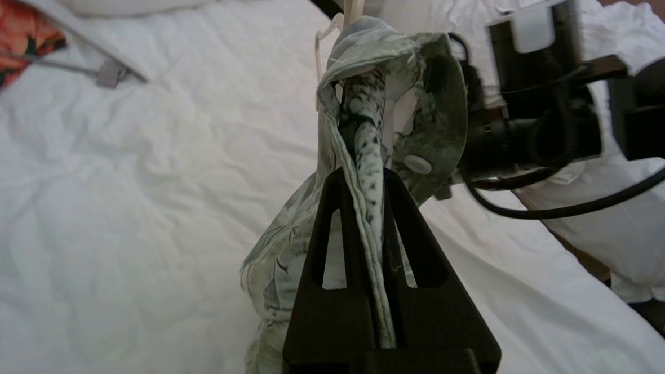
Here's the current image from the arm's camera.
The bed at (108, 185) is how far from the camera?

46.8 centimetres

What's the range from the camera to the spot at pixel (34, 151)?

47.8 centimetres

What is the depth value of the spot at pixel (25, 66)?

58.4 centimetres

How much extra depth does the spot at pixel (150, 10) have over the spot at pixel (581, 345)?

28.5 centimetres

